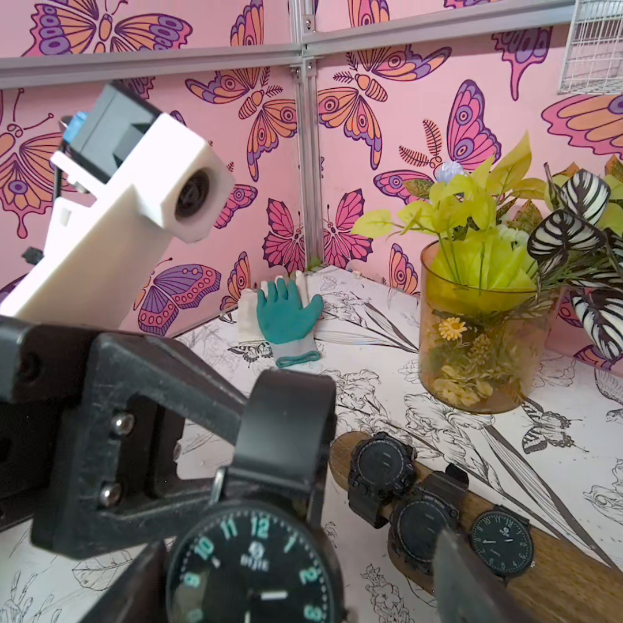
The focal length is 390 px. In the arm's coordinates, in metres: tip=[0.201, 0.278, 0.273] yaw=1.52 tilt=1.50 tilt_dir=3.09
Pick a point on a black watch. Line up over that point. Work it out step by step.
Black watch: at (255, 592)
Spot straight below the gripper: (304, 561)
Offset right in the image ≈ -0.008 m
Offset up in the image ≈ -0.014 m
Image right, in the arm's axes = (cos(yaw), sin(yaw)) = (cos(1.52), sin(1.52)) = (0.051, 0.999)
Image up, in the arm's axes = (-sin(yaw), cos(yaw)) = (-0.999, 0.051)
Move = offset right × image right + offset up × image up = -0.008 × (0.051, 0.999) + (-0.014) × (-0.999, 0.051) = (0.014, -0.009) m
Target = tip + move = (0.201, 0.278) + (0.014, -0.009) = (0.215, 0.269) m
Distance to move = √(0.014² + (-0.009)²) = 0.017 m
Lined up to begin with (within 0.02 m)? 0.017 < 0.02, so yes
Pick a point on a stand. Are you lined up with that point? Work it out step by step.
Stand: at (598, 597)
Spot straight below the gripper: (304, 561)
Offset right in the image ≈ 0.169 m
Offset up in the image ≈ 0.079 m (measured parallel to the ground, though from here the point appears below the landing spot)
Image right, in the arm's axes = (cos(yaw), sin(yaw)) = (cos(1.52), sin(1.52)) = (0.051, 0.999)
Image up, in the arm's axes = (-sin(yaw), cos(yaw)) = (-0.999, 0.051)
Move = offset right × image right + offset up × image up = 0.169 × (0.051, 0.999) + 0.079 × (-0.999, 0.051) = (-0.070, 0.173) m
Target = tip + move = (0.201, 0.278) + (-0.070, 0.173) = (0.131, 0.451) m
Distance to move = √((-0.070)² + 0.173²) = 0.187 m
Lined up (within 0.02 m)? 0.187 ≥ 0.02, so no
